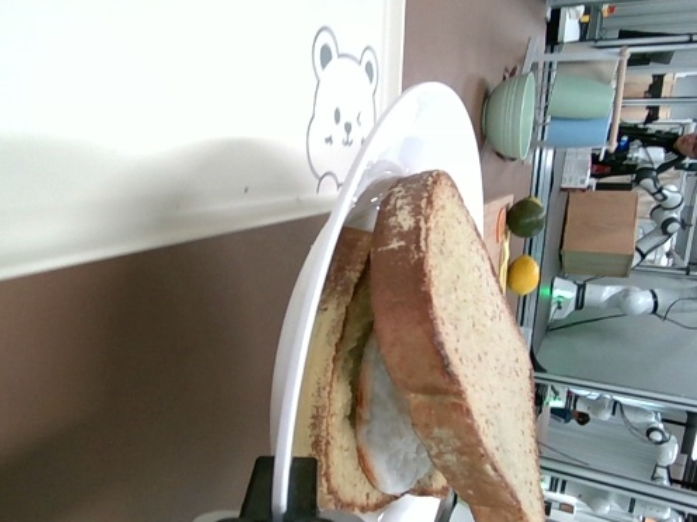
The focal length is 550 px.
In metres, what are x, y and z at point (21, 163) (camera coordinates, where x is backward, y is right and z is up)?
(-0.163, -0.101, 0.030)

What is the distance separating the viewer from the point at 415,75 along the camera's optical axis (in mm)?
495

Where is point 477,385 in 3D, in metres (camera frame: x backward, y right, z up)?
(-0.183, 0.043, -0.042)

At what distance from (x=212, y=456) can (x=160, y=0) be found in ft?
0.69

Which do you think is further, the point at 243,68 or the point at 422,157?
the point at 243,68

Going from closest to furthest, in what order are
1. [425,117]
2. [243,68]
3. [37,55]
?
[37,55] → [425,117] → [243,68]

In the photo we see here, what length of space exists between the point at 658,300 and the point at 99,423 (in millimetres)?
2557

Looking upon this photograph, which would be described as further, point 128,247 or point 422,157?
point 422,157

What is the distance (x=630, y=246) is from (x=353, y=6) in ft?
8.59

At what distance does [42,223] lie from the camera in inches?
6.73

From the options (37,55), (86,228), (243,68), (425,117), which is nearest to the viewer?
(37,55)

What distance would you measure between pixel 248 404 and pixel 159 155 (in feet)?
0.48

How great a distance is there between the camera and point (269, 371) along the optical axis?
314 millimetres

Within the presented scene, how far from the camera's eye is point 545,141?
1.08 metres

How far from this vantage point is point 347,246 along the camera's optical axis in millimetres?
189

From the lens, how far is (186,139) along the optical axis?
231 millimetres

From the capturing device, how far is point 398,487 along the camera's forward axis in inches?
8.17

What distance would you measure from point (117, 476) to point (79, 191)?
116 mm

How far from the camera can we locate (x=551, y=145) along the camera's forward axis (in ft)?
3.58

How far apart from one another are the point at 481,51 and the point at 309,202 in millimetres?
489

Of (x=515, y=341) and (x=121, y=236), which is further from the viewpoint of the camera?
(x=515, y=341)

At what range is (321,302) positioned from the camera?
17.9 cm

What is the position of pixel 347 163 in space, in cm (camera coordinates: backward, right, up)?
(-38.0, -0.1, 6.7)
